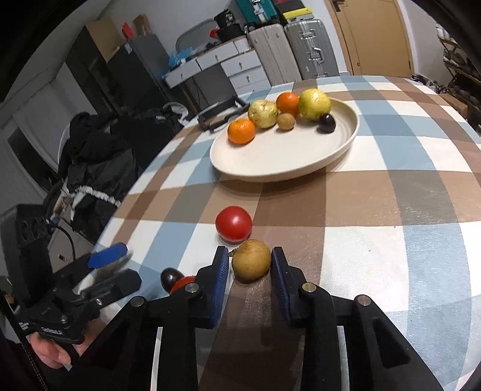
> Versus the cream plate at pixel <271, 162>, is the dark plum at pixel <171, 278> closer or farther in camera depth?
closer
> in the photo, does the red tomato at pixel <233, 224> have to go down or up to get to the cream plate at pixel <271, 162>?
up
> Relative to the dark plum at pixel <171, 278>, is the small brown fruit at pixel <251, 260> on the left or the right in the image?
right
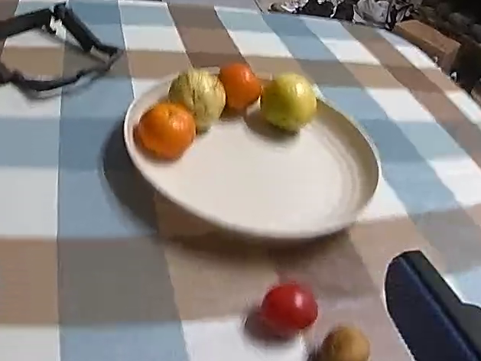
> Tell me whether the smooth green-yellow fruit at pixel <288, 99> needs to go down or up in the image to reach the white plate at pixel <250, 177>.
down
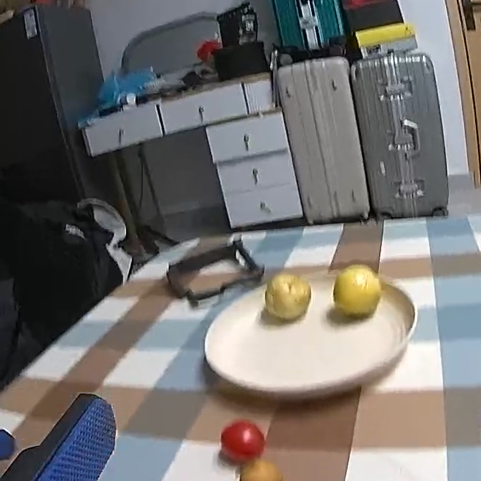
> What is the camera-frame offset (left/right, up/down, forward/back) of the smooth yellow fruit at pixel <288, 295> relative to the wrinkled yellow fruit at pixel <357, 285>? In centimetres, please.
left: 6.7; down: 1.1; forward: 2.2
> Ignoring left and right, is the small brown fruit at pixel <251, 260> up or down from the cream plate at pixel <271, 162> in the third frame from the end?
down
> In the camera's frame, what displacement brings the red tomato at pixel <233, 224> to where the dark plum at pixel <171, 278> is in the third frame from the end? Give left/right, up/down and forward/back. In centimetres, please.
left: 5.3; down: 4.7; back: 0.8
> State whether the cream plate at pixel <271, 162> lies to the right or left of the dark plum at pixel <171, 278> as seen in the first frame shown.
right
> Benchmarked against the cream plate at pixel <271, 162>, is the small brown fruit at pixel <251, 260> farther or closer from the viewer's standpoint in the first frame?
closer
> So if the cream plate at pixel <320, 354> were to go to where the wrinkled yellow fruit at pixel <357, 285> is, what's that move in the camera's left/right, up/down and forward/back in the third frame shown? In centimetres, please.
right: 3.6; up: 6.3; forward: 2.3
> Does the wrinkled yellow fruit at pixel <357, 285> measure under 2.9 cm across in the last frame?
No
